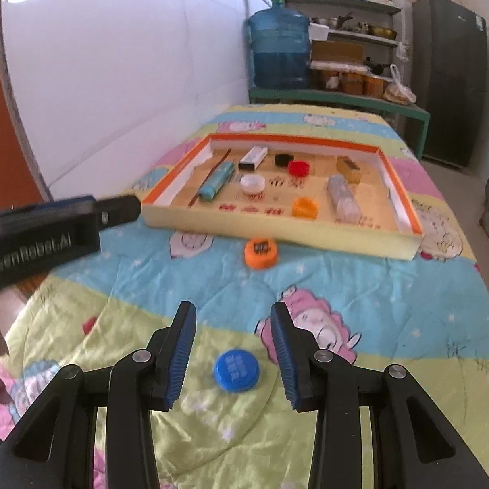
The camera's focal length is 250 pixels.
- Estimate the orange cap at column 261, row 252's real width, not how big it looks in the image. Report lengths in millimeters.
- 30 mm, roughly.
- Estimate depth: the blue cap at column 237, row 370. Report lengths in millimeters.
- 145 mm.
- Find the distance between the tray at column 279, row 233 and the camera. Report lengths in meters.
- It's roughly 0.234 m from the lens.
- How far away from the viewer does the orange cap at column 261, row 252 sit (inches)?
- I'd estimate 8.7 in.
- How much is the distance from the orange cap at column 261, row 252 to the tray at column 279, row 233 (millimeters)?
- Approximately 28 mm.
